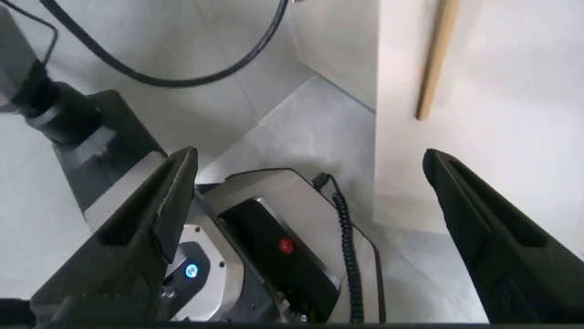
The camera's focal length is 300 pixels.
### Give me the depth of the point at (379, 300). (in millimeters) Roughly is fine. Number only.
684

### Could you estimate how far the point at (109, 143) is from the camera, in millimeters? Roughly is fine. Number only.
659

### Checking: how far is the point at (338, 262) from the point at (379, 300), in millimeters? Roughly is fine. Number only.
122

